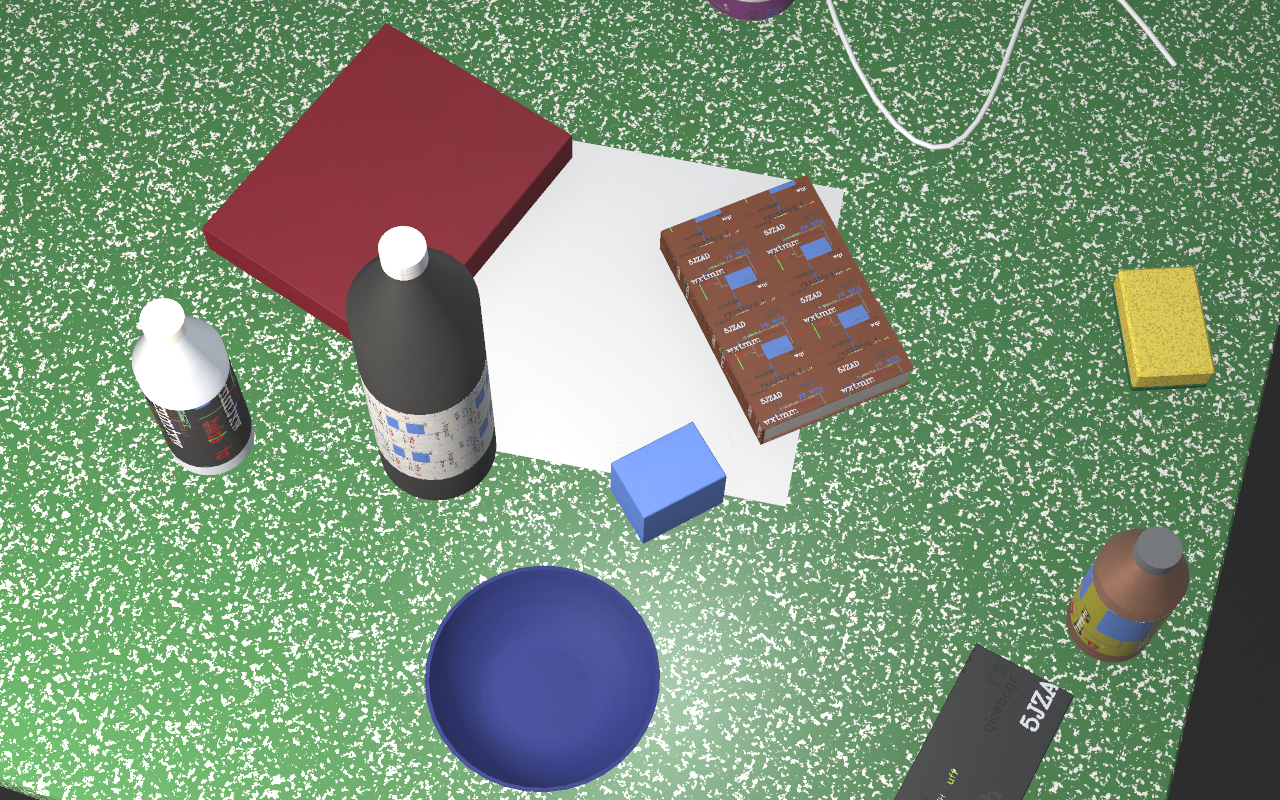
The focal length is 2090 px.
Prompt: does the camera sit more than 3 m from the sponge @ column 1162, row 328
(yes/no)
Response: no

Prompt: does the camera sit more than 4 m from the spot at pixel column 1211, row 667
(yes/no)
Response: no

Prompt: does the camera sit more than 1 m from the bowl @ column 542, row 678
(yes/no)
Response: yes

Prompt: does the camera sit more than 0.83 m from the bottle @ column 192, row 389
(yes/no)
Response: yes

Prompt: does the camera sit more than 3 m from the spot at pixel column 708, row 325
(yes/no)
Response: no

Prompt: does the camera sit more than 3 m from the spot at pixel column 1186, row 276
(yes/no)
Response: no

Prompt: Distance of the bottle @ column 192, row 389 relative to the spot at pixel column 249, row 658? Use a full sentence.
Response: Going straight from the spot at pixel column 249, row 658 to the bottle @ column 192, row 389 covers 0.21 m.

